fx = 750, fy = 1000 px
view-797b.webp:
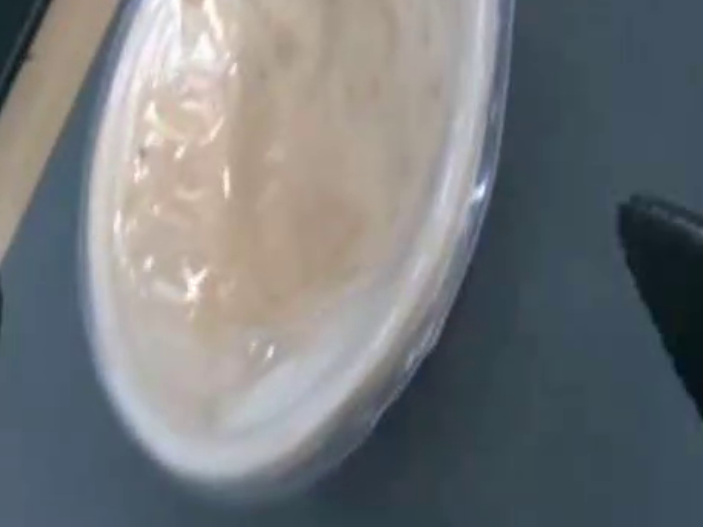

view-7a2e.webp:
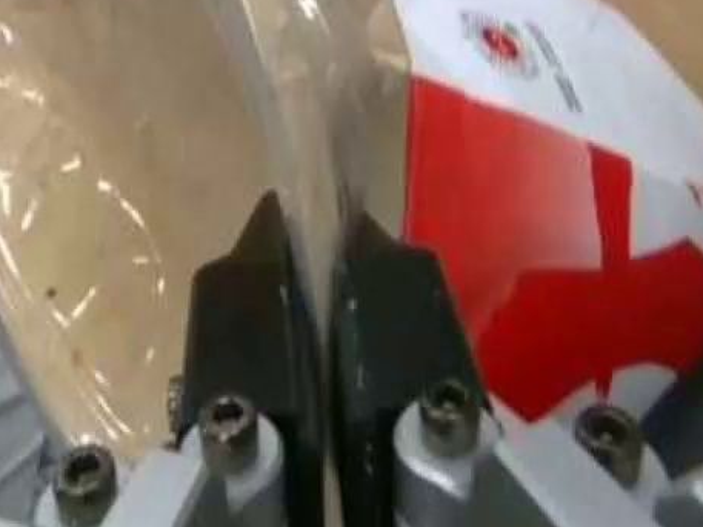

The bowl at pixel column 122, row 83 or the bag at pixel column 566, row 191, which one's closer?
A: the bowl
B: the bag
A
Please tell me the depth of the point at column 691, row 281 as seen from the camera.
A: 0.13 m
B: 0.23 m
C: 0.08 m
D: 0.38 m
D
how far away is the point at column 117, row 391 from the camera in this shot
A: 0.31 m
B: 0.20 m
B
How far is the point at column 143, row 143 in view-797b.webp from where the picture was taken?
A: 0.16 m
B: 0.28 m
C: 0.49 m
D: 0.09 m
B
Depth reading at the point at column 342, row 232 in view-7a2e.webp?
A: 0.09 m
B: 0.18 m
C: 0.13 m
C
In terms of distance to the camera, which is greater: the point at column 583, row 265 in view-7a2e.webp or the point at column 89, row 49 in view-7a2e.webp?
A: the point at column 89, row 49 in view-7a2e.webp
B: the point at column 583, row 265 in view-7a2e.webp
B
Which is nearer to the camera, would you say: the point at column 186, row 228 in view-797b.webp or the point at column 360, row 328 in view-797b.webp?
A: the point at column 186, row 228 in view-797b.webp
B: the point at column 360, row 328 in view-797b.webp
B
